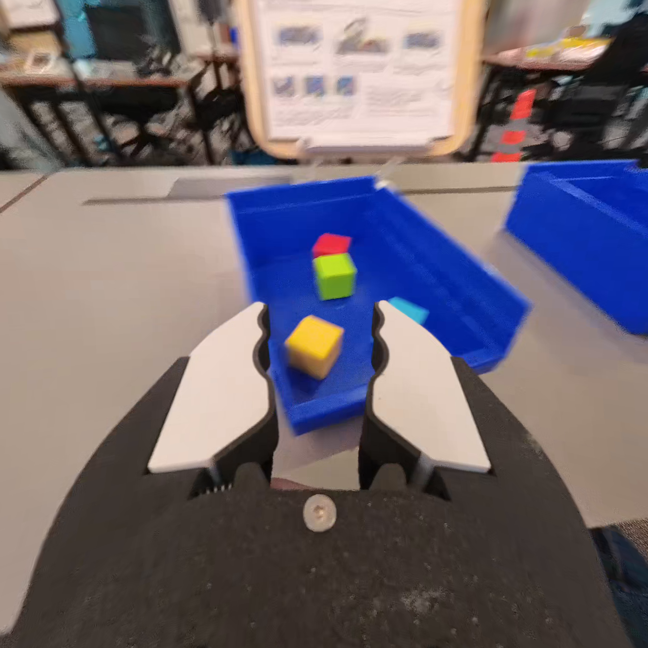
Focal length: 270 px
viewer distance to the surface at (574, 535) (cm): 4.9
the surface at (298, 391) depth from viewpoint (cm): 27.2
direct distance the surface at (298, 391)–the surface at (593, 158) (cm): 380.1
